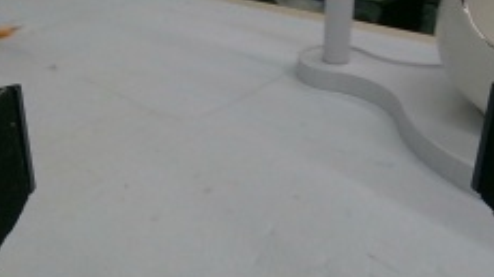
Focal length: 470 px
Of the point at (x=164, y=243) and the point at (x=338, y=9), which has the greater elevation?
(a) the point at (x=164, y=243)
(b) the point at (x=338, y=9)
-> b
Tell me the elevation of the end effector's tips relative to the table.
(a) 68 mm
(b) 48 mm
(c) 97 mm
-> c
